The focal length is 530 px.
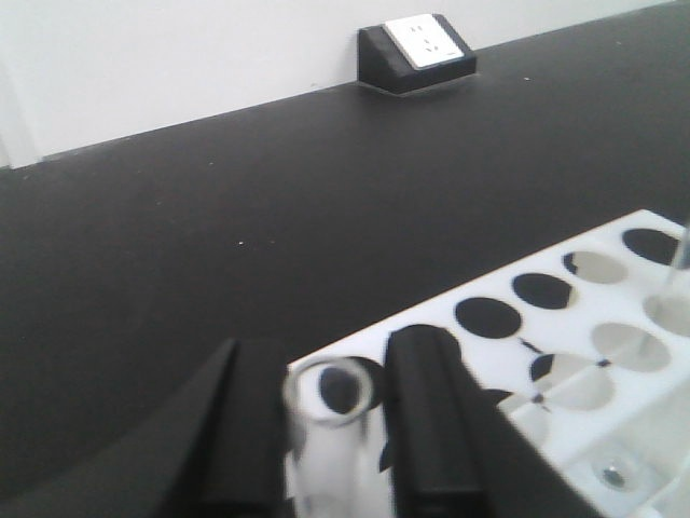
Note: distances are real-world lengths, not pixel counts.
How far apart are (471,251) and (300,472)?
1.020 feet

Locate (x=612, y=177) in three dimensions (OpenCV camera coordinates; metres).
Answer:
(0.250, -0.052, 0.481)

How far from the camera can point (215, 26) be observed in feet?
1.998

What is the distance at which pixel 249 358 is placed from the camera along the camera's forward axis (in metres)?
0.102

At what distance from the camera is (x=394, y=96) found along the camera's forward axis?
2.289 feet

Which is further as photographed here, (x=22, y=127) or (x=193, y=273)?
(x=22, y=127)

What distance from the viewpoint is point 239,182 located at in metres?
0.498

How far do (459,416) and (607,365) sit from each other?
107 millimetres

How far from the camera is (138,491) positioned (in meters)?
0.064

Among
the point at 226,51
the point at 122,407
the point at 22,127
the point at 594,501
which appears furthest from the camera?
the point at 226,51

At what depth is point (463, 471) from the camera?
0.071 meters

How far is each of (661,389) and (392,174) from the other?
36.4 cm

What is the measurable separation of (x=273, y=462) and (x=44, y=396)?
26.2cm

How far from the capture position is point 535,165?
510 mm

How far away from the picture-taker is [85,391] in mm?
290

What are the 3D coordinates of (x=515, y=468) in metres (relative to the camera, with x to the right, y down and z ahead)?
(0.024, 0.031, 0.071)

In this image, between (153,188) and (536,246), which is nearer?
(536,246)

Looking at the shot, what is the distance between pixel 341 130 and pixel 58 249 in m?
0.320

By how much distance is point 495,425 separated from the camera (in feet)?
0.263

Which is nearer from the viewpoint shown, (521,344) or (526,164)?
(521,344)

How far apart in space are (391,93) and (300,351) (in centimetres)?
47.9

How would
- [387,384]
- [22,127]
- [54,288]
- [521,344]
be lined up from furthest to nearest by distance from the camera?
[22,127] > [54,288] > [521,344] > [387,384]

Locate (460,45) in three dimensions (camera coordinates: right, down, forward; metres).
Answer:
(0.178, -0.267, 0.750)
